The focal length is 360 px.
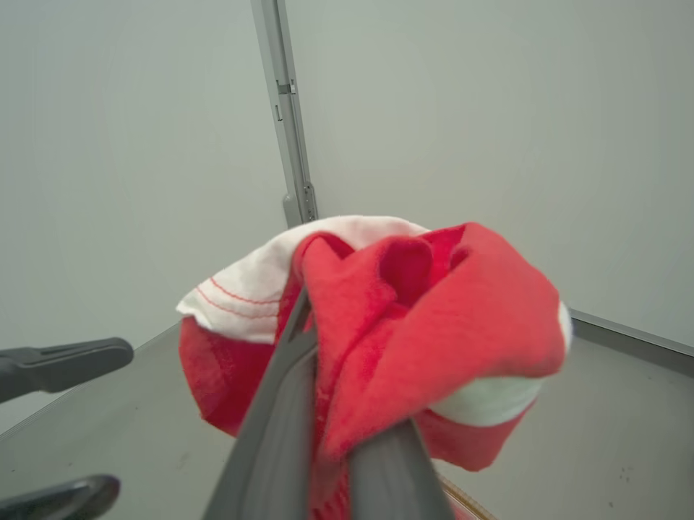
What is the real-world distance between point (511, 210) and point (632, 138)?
0.704 feet

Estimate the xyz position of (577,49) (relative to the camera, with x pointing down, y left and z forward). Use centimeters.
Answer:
(-31.3, -34.2, 54.2)

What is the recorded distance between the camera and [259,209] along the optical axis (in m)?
0.873

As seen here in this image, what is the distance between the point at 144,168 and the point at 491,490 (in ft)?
2.622

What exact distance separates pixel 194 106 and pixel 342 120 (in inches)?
13.50

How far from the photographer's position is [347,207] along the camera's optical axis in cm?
98.2

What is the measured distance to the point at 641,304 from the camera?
2.158ft

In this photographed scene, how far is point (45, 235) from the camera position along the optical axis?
54.8 cm

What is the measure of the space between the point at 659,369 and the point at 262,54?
1.011 meters

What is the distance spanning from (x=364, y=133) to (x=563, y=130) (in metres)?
0.398

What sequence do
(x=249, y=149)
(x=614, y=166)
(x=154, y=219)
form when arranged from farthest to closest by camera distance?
1. (x=249, y=149)
2. (x=154, y=219)
3. (x=614, y=166)

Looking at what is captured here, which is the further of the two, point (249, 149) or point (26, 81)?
point (249, 149)

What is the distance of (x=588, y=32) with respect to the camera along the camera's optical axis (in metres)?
0.525

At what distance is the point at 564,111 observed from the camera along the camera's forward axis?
590 mm

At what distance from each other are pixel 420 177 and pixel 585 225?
1.054 feet

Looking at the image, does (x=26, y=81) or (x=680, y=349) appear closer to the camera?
(x=26, y=81)

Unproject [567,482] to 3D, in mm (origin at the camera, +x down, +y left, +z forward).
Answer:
(332, -328, 545)

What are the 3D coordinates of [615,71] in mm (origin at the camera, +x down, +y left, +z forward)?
(-273, -387, 529)

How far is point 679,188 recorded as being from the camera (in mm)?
549

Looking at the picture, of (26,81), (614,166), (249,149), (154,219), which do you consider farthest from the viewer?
(249,149)

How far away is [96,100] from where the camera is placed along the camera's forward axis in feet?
1.799

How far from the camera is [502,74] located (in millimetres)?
615

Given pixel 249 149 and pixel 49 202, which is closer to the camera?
pixel 49 202
